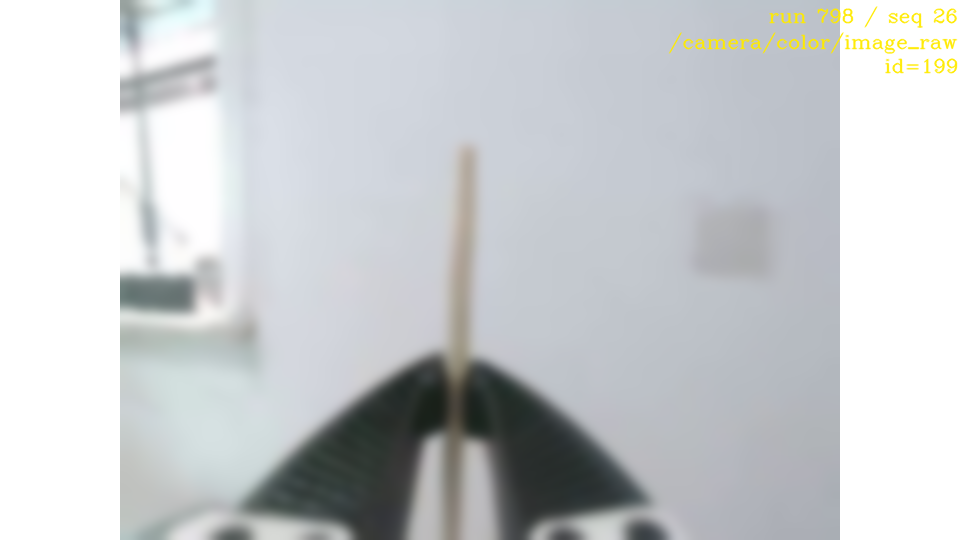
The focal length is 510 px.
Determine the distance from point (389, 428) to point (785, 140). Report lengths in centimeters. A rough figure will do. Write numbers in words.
forty centimetres
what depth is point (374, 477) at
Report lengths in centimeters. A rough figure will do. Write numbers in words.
nine centimetres
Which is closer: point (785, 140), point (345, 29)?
point (785, 140)
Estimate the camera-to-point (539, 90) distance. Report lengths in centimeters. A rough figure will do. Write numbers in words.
forty-six centimetres
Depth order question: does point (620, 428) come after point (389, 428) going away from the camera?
yes
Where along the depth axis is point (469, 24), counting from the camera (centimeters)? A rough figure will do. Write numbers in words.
forty-eight centimetres
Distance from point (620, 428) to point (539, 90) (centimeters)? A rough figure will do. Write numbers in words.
thirty-two centimetres
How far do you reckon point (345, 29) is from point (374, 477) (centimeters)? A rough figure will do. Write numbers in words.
fifty-five centimetres
